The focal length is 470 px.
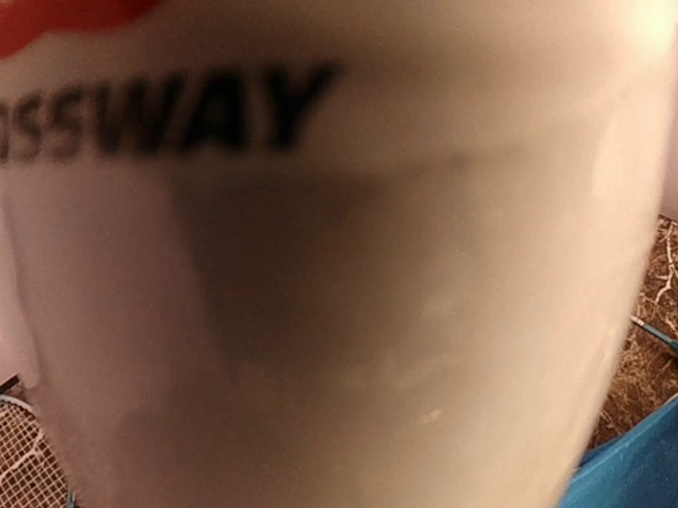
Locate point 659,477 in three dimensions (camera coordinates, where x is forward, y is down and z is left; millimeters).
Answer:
(280, 175, -257)

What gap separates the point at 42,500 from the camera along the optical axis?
30.9cm

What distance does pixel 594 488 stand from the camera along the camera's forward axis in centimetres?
28.4

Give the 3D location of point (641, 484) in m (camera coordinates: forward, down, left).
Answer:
(0.280, 0.177, -0.238)

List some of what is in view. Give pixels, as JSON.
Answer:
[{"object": "tube", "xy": [318, 285]}]

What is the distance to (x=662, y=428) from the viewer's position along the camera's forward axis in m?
0.30

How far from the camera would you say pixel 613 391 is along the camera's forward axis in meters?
0.38

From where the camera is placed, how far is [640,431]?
0.30m

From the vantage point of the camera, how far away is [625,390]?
1.235ft

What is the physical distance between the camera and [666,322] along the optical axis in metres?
0.43

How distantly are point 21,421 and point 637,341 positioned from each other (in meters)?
0.64

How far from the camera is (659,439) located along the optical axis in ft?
0.97
